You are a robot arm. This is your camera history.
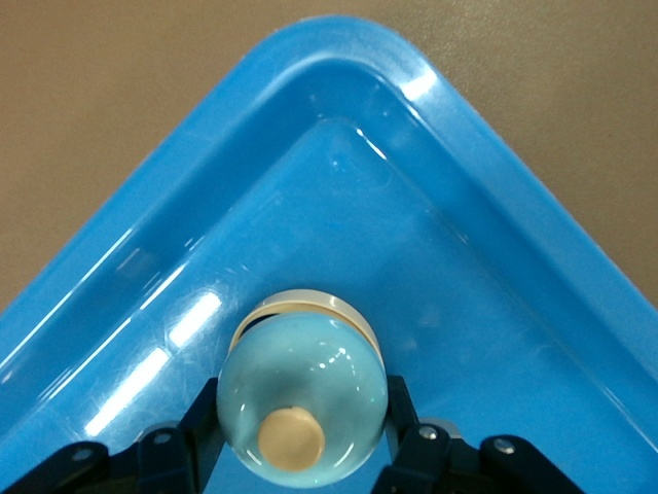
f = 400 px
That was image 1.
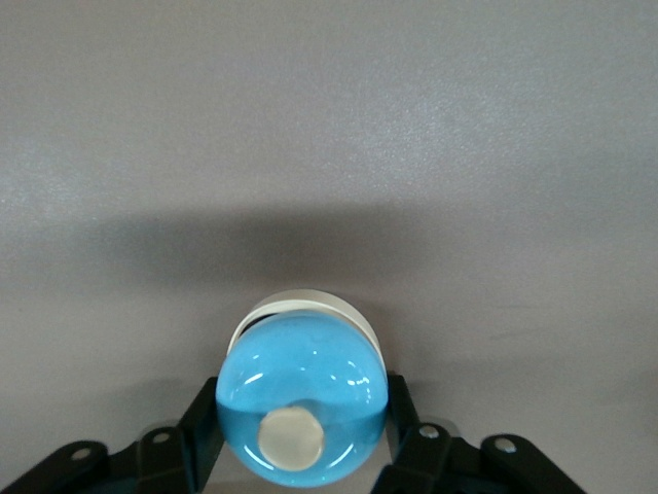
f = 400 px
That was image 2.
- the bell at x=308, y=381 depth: 11.6 centimetres
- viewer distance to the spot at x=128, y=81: 14.3 centimetres
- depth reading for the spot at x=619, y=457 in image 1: 15.5 centimetres
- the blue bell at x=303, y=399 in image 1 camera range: 11.5 centimetres
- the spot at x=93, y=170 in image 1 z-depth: 15.6 centimetres
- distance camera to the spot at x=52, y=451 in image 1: 16.6 centimetres
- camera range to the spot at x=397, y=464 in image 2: 9.4 centimetres
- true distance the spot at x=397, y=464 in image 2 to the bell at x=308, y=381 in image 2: 3.4 centimetres
